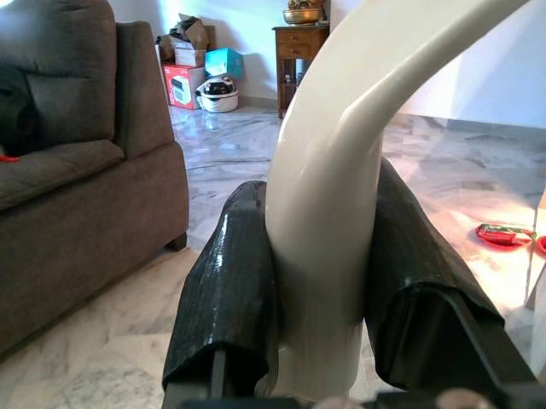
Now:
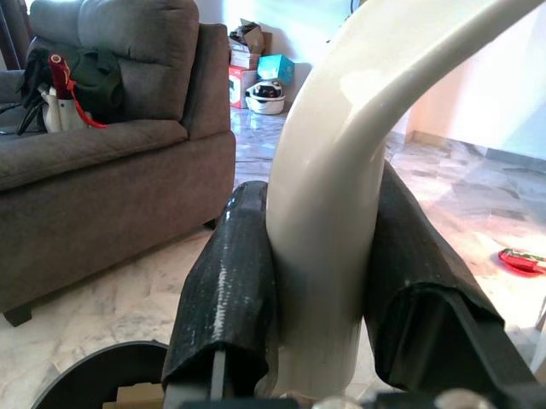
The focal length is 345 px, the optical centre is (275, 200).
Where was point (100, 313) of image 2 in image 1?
[49, 376]
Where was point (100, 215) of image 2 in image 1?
[28, 264]
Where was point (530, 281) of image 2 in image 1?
[511, 256]
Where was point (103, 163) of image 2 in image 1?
[20, 204]
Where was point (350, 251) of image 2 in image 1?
on the gripper
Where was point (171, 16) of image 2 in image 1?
[77, 18]
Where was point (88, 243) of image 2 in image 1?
[19, 299]
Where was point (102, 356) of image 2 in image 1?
out of view
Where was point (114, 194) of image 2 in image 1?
[42, 238]
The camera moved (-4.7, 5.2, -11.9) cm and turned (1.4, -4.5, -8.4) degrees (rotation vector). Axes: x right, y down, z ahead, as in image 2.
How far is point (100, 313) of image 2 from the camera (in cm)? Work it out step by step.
In image 1: (49, 376)
Lens distortion: small
Without the rotation = (49, 376) rotated by (-1.4, 4.5, 8.4) degrees = (61, 346)
Shift in x = 61 - 100 = -39 px
Pixels from centre = 61 - 275 = -214 px
Depth = (focal length * move right - pixels from centre * move ahead) / shift = (345 * (-4.7) - (-214) * (-11.9)) / (-39) = (-1621.5 - 2546.6) / (-39) = -4168.1 / (-39) = 106.9 cm
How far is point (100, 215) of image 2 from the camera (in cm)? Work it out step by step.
In image 1: (28, 264)
Lens distortion: small
Without the rotation = (28, 264) rotated by (-1.4, 4.5, 8.4) degrees = (59, 236)
Shift in x = 59 - 100 = -41 px
Pixels from centre = 59 - 275 = -216 px
Depth = (focal length * move right - pixels from centre * move ahead) / shift = (345 * (-4.7) - (-216) * (-11.9)) / (-41) = (-1621.5 - 2570.4) / (-41) = -4191.9 / (-41) = 102.2 cm
